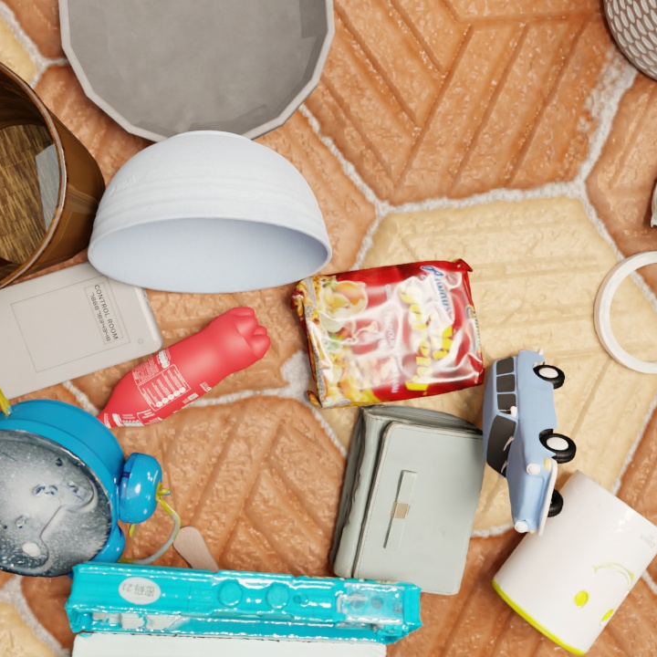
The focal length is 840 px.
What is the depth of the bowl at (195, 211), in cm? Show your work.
Edge pixels: (87, 247), (330, 245)
True size ≈ 15.6 cm
Apparent size = √((330 - 87)² + (247 - 245)²) = 243 px
Distance = focal length × true size / apparent size = 840 × 15.6 / 243 = 53.9 cm
